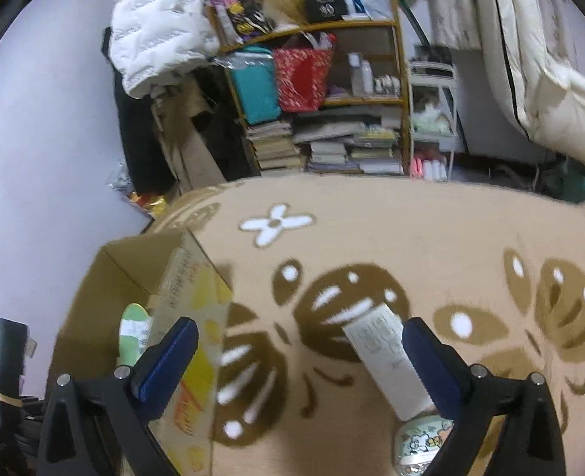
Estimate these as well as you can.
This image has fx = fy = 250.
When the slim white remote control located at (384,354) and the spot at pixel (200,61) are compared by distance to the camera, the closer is the slim white remote control located at (384,354).
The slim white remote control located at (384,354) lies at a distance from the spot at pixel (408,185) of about 11 in.
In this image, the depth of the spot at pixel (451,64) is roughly 23 in.
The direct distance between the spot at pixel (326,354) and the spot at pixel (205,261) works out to 6 in.
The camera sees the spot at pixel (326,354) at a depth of 8 in.
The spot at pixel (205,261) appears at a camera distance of 9 in.
